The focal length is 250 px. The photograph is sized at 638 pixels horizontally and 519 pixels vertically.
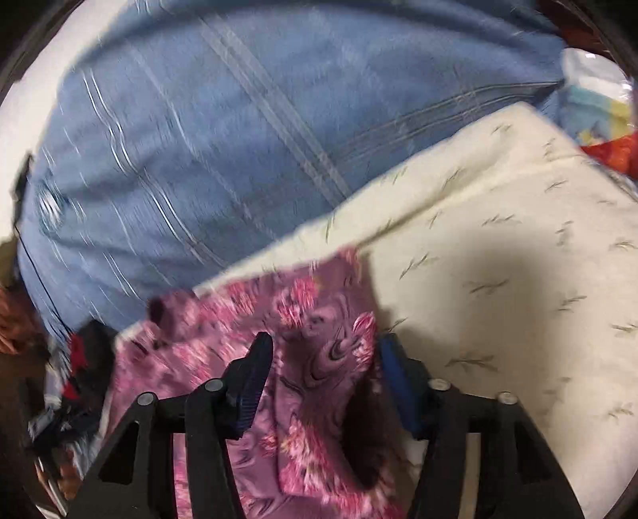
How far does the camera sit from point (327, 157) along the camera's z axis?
17.8 cm

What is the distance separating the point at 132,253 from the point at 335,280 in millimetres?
250

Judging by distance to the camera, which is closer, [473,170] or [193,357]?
[473,170]

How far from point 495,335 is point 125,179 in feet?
1.096

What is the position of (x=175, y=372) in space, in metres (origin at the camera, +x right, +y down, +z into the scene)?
(-0.151, 0.103, 0.203)

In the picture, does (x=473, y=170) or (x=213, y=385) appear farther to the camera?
(x=473, y=170)

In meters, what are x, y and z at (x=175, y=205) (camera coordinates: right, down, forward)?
(-0.141, -0.063, 0.200)

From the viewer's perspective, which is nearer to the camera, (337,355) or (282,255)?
(337,355)

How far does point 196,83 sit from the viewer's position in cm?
14.1

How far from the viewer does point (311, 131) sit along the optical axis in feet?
0.545

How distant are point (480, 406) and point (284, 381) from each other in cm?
10.9

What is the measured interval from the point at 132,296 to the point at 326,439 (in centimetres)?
31.7

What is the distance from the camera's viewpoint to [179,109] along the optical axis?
0.496 ft

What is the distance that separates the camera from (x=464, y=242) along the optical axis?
14.5 centimetres

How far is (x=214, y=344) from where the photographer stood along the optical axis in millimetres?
193

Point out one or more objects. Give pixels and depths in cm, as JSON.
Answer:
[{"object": "flowered garment", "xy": [319, 319], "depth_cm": 15.5}, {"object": "cream cloth", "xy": [499, 260], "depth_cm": 12.4}]

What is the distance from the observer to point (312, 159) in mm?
179

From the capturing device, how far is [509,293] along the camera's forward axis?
110 millimetres
